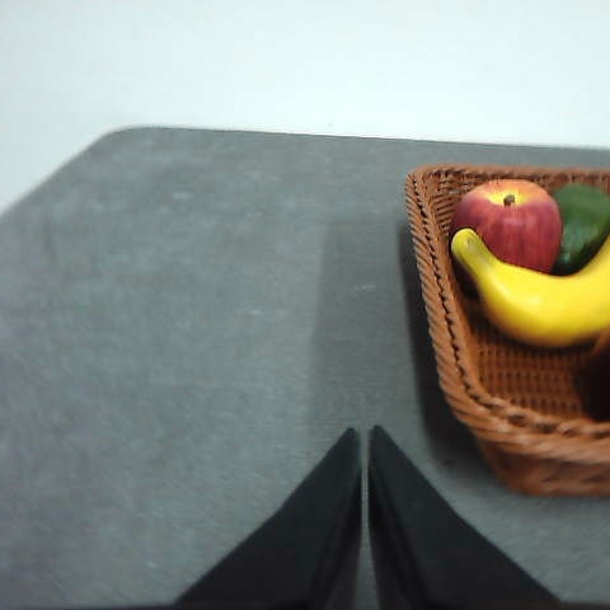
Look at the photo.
The wicker basket near (559, 444) lies to the gripper's right.
